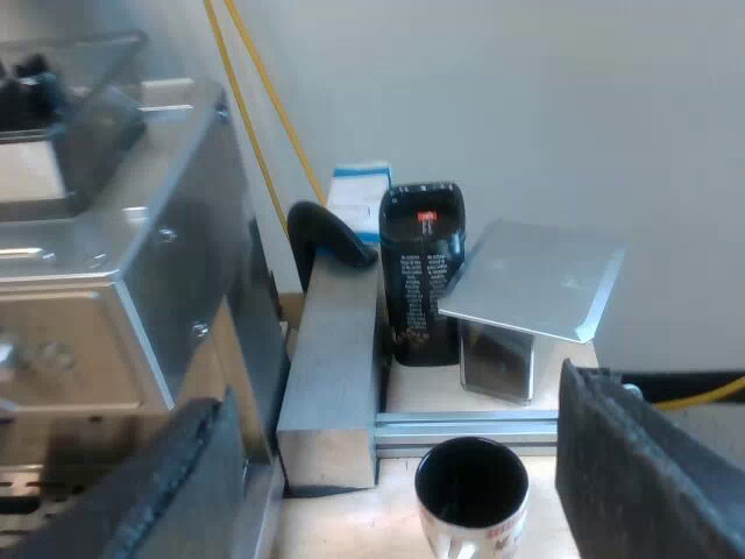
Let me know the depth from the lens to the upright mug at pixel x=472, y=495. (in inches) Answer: 22.3
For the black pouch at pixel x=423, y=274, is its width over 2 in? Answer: yes
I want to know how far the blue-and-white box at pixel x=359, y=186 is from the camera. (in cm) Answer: 91.8
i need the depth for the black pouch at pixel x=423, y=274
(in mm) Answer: 679
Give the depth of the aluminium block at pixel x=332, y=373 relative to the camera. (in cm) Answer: 64.5
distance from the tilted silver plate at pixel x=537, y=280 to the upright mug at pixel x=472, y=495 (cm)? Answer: 20.3
